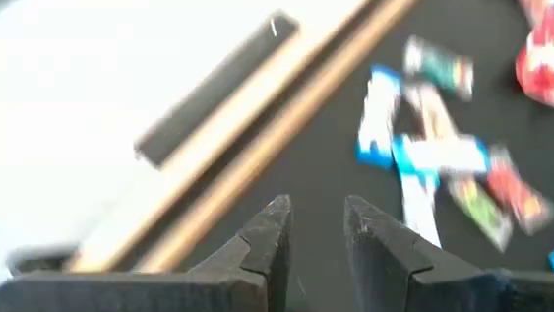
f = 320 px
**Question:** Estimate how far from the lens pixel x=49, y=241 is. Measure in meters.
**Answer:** 0.284 meters

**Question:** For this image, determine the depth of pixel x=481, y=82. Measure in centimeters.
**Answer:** 33.1 centimeters

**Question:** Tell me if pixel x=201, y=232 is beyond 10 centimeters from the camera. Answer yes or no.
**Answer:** yes

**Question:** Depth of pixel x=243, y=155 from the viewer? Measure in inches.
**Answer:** 11.8 inches

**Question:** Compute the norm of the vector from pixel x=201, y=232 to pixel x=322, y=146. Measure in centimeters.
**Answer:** 13.7 centimeters

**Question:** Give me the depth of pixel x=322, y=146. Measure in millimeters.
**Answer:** 308 millimeters

